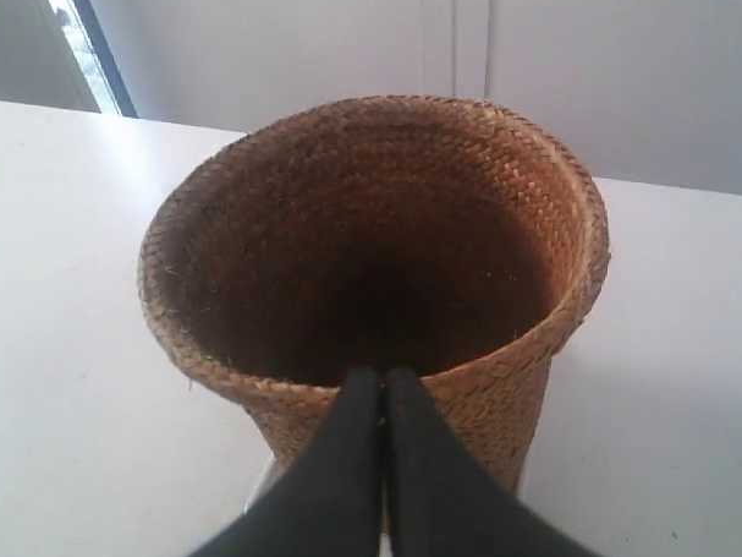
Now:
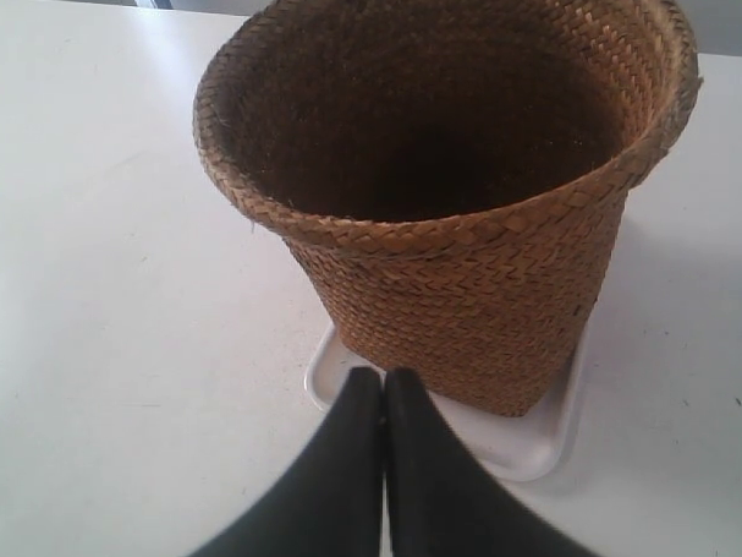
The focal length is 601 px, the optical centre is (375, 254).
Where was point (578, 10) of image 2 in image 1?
[506, 165]
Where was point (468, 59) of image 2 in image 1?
[410, 197]
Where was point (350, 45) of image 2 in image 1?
[298, 185]
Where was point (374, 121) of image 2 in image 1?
[321, 251]
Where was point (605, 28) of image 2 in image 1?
[531, 184]
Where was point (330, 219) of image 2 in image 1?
[267, 382]
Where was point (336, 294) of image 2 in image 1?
[277, 437]
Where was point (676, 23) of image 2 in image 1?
[588, 195]
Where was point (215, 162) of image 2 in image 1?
[157, 316]
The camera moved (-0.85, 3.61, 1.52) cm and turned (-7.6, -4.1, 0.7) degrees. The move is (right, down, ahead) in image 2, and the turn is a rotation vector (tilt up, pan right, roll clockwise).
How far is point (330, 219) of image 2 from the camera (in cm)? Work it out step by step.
Same point in image 1: (267, 382)
Lens distortion: small
Without the rotation = (267, 382) rotated by (7.6, 4.1, -0.7) degrees = (314, 301)
Shift in y = 301 − 219 = 82 px
Pixels from centre = 301 − 254 = 47 px
Depth = (focal length × move down − pixels from centre × move ahead) / shift = (601 × 3.61 − 47 × 1.52) / 82 = (2169.61 − 71.44) / 82 = 2098.17 / 82 = 25.6 cm
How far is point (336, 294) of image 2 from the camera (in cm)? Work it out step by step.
Same point in image 1: (277, 437)
Lens distortion: small
Without the rotation = (277, 437) rotated by (7.6, 4.1, -0.7) degrees = (325, 352)
Shift in y = 352 − 294 = 58 px
Pixels from centre = 352 − 254 = 98 px
Depth = (focal length × move down − pixels from centre × move ahead) / shift = (601 × 3.61 − 98 × 1.52) / 58 = (2169.61 − 148.96) / 58 = 2020.65 / 58 = 34.8 cm
